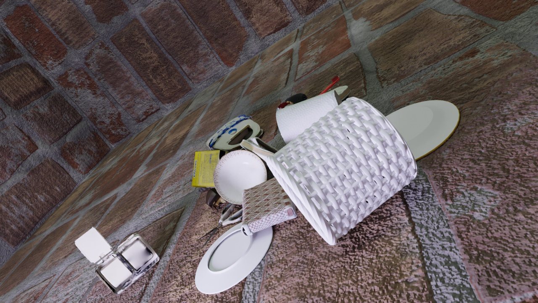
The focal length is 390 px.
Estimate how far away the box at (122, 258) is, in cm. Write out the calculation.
Endpoints: (91, 227), (137, 280)
Real span ≈ 18.9 cm
Span in pixels = √((137 - 91)² + (280 - 227)²) = 70 px
Distance from the camera = focal length × real span / span in pixels = 390 × 18.9 / 70 = 105.3 cm
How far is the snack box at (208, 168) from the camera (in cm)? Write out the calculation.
Endpoints: (209, 150), (209, 187)
Real span ≈ 12.1 cm
Span in pixels = 187 - 150 = 37 px
Distance from the camera = focal length × real span / span in pixels = 390 × 12.1 / 37 = 127.5 cm
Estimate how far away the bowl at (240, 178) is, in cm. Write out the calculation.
Endpoints: (218, 194), (258, 156)
Real span ≈ 14.7 cm
Span in pixels = √((258 - 218)² + (194 - 156)²) = 55 px
Distance from the camera = focal length × real span / span in pixels = 390 × 14.7 / 55 = 104.2 cm
